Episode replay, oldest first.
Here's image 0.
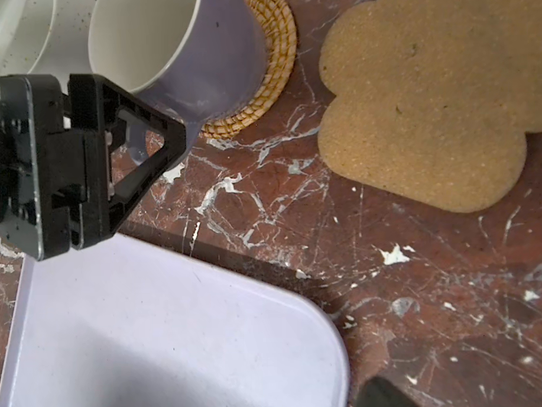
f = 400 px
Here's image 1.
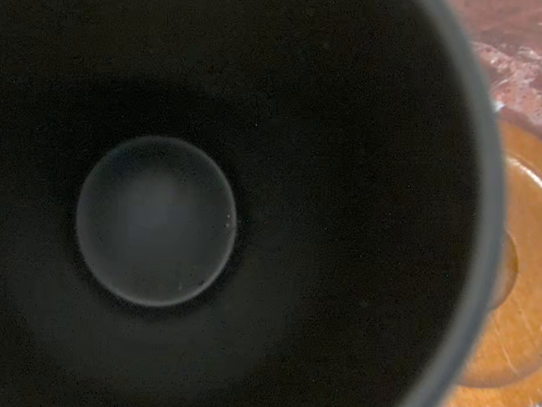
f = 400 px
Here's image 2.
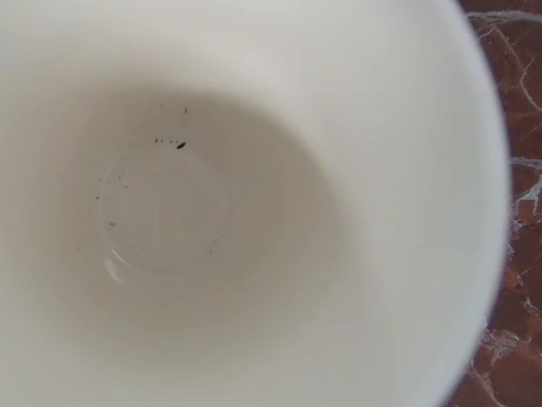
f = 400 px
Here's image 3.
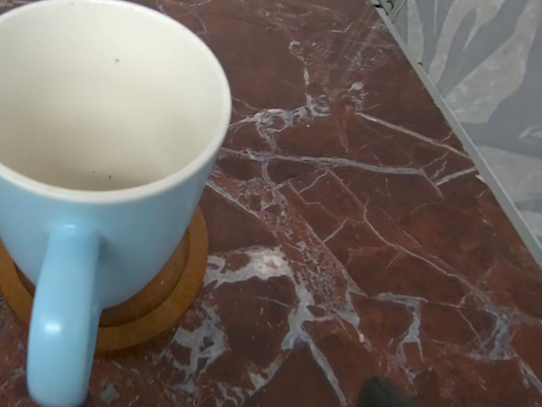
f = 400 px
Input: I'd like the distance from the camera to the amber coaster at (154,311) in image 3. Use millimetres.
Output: 182 millimeters
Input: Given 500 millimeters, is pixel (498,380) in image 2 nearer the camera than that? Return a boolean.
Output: true
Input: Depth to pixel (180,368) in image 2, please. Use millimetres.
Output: 81 millimeters
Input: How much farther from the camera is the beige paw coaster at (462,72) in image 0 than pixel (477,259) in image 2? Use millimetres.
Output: 163 millimeters
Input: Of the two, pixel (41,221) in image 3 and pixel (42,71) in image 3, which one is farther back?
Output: pixel (42,71) in image 3
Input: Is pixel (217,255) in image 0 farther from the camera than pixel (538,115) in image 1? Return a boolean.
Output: true
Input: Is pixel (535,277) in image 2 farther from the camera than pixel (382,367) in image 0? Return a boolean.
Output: true
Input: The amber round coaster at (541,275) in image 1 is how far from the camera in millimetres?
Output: 204 millimeters
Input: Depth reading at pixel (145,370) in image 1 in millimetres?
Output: 96 millimeters
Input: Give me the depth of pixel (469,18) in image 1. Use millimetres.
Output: 209 millimeters
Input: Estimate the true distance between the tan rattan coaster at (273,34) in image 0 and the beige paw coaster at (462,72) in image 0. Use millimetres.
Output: 110 millimeters
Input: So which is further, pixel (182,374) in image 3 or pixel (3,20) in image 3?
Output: pixel (182,374) in image 3
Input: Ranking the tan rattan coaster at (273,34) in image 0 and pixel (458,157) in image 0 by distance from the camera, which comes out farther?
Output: the tan rattan coaster at (273,34) in image 0
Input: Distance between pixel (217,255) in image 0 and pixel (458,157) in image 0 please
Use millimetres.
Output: 146 millimeters
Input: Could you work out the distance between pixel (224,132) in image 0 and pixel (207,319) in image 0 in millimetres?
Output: 119 millimeters
